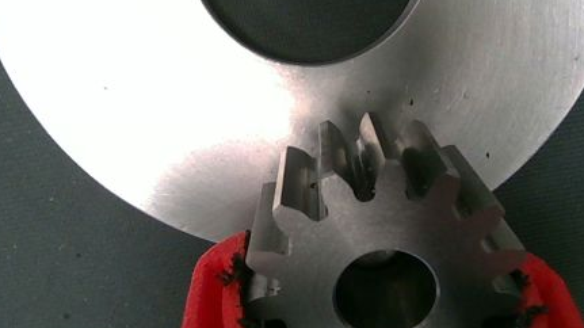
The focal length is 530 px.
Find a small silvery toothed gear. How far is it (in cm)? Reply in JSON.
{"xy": [351, 255], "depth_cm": 7.6}
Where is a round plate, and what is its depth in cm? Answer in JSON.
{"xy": [179, 117], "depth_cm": 11.3}
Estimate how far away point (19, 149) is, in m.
0.12
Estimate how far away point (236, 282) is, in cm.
8.0
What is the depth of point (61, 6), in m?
0.11
